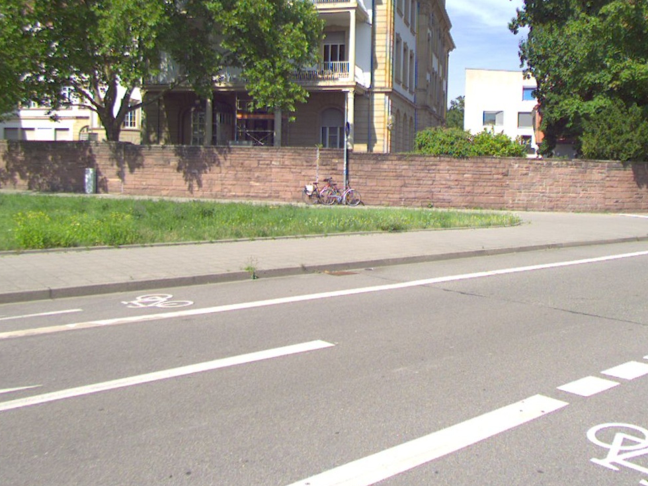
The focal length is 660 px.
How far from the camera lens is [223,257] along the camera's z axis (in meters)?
11.2

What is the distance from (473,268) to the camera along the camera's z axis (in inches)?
456

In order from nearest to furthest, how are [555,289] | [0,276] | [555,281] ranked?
[0,276] → [555,289] → [555,281]

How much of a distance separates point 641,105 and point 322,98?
18.6 m

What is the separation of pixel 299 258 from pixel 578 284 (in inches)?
176

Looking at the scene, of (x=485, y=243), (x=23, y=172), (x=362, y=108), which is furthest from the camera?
(x=362, y=108)

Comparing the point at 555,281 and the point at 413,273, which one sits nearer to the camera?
the point at 555,281

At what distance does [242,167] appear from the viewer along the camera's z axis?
28.2 meters

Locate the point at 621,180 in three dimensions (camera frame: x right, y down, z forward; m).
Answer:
(13.46, -2.70, 29.37)

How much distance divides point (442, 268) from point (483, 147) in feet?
57.7

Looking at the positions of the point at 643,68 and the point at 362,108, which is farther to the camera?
the point at 362,108

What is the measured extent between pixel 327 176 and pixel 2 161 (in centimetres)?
1651

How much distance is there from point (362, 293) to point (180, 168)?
21611 mm

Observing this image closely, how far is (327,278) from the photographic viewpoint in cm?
1019

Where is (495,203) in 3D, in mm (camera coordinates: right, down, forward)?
(7336, -1618, 27856)

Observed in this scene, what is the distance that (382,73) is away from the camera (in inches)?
1534

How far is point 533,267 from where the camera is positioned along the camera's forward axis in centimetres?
1184

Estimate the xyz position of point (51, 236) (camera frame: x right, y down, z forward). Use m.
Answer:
(-4.63, -0.11, 11.23)

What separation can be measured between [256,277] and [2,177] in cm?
2658

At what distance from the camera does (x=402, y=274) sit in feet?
35.3

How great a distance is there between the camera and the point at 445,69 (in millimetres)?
72000

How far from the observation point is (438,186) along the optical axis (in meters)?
27.5
